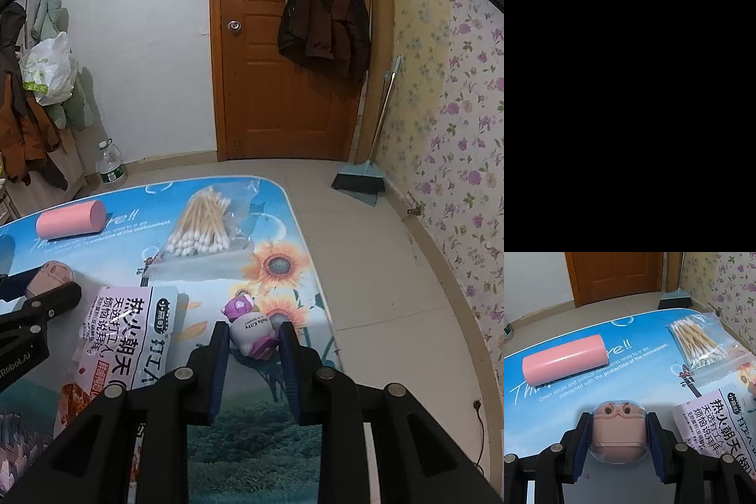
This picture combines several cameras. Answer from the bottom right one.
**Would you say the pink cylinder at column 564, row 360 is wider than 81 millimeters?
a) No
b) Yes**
a

